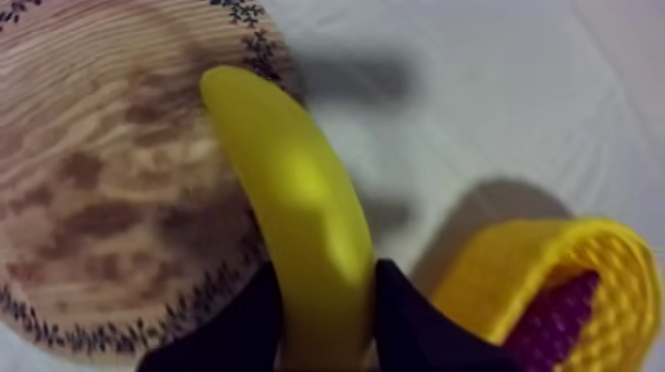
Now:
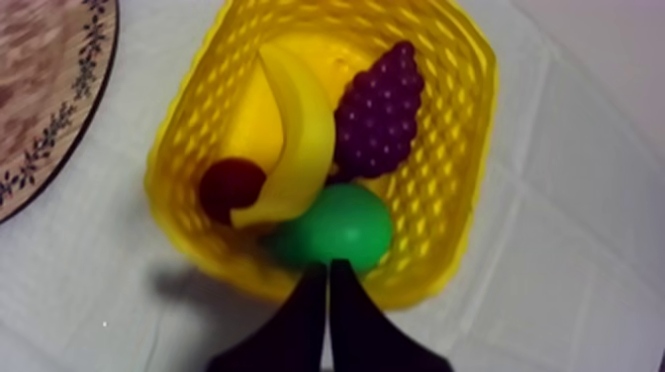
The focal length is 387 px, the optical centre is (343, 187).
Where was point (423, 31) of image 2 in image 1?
[619, 276]
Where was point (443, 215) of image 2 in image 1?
out of view
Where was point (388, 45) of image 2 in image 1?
[580, 261]
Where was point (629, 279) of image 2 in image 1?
out of view
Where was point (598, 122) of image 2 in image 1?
out of view
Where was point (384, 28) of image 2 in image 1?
[587, 255]
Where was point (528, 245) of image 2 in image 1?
out of view
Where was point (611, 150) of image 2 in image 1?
out of view
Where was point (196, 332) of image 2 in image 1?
out of view
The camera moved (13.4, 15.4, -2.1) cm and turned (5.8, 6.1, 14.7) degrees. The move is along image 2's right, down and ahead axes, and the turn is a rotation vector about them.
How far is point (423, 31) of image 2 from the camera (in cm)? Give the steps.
Match in image 1: (619, 276)
Lens distortion: too large to triangulate
Depth by eye ~ 26.5 cm
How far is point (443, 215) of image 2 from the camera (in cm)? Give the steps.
Match in image 1: out of view, so can't triangulate
Depth by eye ~ 24.0 cm
